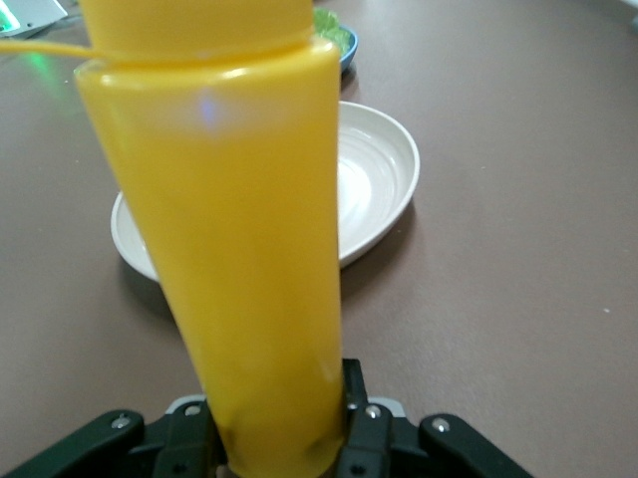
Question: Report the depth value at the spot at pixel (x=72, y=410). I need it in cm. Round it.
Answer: I'd estimate 18cm.

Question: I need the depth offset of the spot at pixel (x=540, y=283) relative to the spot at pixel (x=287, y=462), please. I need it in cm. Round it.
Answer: It's 7cm deeper.

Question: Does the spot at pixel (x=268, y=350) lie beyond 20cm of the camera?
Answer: No

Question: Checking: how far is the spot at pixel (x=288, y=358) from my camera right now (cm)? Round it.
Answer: About 9cm from the camera.

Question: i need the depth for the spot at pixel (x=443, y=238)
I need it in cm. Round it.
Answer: Approximately 22cm.

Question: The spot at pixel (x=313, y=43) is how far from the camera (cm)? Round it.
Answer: Around 6cm.

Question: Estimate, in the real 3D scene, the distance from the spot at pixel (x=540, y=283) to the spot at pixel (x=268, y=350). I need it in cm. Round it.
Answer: approx 16cm

